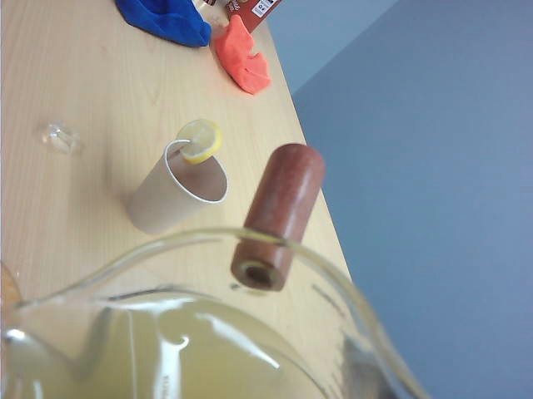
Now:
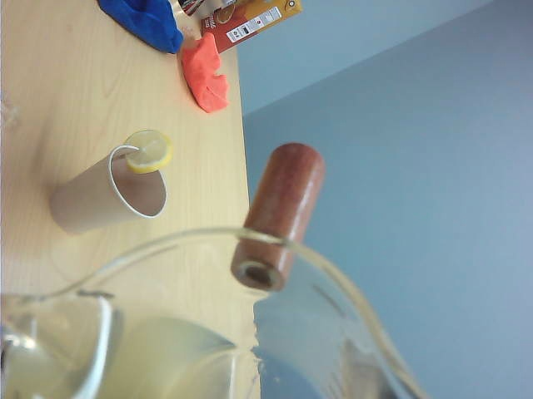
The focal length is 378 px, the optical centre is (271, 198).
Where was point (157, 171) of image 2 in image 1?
[212, 157]
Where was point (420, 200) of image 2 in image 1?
[507, 125]
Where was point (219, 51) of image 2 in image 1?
[249, 31]
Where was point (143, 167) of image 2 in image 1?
[198, 157]
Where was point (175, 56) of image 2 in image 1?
[208, 47]
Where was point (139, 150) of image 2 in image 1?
[190, 141]
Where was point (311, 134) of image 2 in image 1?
[367, 89]
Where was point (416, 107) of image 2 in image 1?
[477, 25]
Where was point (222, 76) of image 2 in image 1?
[259, 54]
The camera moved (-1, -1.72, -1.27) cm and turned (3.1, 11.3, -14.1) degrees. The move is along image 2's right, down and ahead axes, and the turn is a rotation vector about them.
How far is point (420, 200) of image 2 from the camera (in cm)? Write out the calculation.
In image 1: (507, 125)
Lens distortion: small
Without the rotation = (507, 125) rotated by (-3.1, -11.3, 14.1) degrees = (420, 197)
Parallax in y = 197 - 200 = -3 px, too small to triangulate
Estimated depth ≈ 176.6 cm
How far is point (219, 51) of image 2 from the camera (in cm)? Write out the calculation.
In image 1: (249, 31)
Lens distortion: small
Without the rotation = (249, 31) rotated by (-3.1, -11.3, 14.1) degrees = (214, 42)
Parallax in y = 42 - 51 = -9 px, too small to triangulate
Estimated depth ≈ 92.3 cm
